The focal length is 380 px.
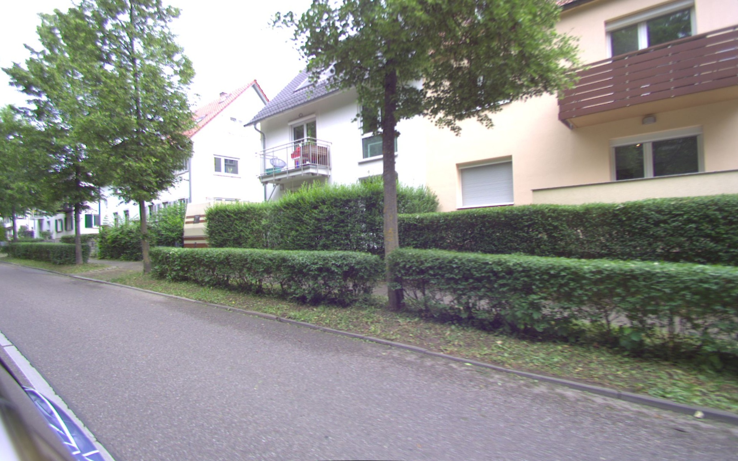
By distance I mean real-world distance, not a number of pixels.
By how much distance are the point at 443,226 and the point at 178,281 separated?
24.7 feet

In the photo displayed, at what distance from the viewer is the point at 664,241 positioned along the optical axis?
656cm

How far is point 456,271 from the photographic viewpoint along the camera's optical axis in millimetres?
5233

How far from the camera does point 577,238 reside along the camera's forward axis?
728 centimetres

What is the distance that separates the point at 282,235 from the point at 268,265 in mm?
5365

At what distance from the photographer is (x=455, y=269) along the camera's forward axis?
517cm

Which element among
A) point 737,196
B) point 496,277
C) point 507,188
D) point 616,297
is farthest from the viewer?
point 507,188

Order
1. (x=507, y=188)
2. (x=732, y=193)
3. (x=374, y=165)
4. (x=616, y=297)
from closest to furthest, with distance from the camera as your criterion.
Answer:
(x=616, y=297)
(x=732, y=193)
(x=507, y=188)
(x=374, y=165)

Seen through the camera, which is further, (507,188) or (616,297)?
(507,188)

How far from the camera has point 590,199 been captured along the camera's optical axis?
7.96 meters

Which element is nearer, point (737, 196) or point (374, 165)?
point (737, 196)

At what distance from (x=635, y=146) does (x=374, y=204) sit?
309 inches

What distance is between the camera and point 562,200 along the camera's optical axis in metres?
8.30

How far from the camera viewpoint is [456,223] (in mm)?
8864

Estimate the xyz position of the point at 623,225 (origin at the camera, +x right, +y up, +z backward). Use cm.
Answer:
(457, 6, -673)

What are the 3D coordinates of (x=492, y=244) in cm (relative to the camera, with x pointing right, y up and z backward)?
(278, -33, -826)

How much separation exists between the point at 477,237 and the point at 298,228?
6002 mm

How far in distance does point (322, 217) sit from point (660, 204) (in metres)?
8.13

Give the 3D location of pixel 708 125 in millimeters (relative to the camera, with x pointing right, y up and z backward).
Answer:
(7441, 2182, -8277)

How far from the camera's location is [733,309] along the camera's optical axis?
11.4 ft

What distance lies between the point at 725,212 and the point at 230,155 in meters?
24.7

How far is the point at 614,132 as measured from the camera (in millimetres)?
9340

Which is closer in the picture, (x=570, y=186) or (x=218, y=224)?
(x=570, y=186)
